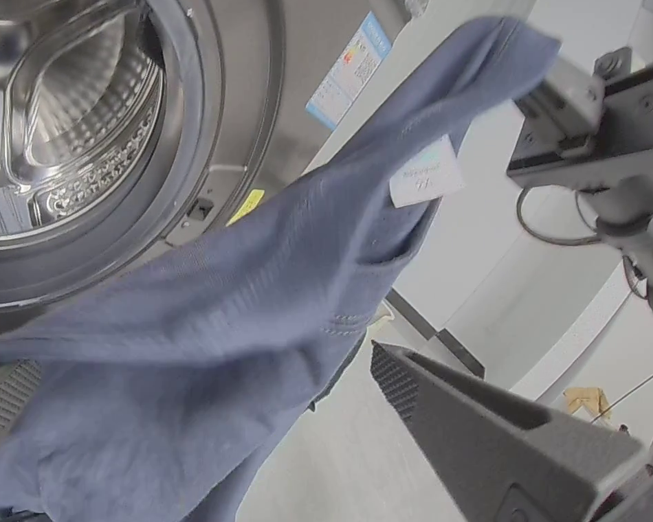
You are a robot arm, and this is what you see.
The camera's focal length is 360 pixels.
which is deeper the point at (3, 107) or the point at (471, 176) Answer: The point at (471, 176)
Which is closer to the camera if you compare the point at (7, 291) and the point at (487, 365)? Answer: The point at (7, 291)
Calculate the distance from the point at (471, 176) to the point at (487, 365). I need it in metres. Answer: 1.27 m
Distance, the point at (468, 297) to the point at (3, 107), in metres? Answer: 2.62 m
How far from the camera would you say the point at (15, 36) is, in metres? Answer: 0.26 m
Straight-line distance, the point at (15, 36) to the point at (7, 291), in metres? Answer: 0.33 m
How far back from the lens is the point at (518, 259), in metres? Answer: 2.43 m
